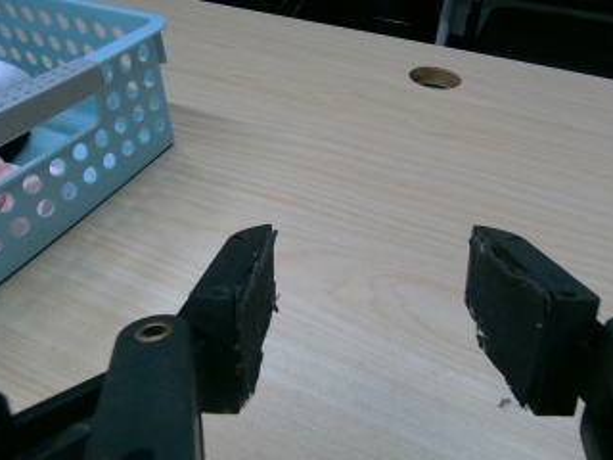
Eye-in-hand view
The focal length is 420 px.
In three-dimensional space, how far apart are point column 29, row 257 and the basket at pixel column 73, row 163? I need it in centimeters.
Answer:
It's about 5.3 centimeters.
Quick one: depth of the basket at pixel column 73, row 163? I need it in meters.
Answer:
Around 0.224 meters.
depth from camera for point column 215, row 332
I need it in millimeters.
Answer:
Roughly 72 millimeters.
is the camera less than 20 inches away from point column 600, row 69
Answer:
no
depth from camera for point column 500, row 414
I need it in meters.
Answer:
0.163 meters.
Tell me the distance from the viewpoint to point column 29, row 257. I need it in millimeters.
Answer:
About 220 millimeters.
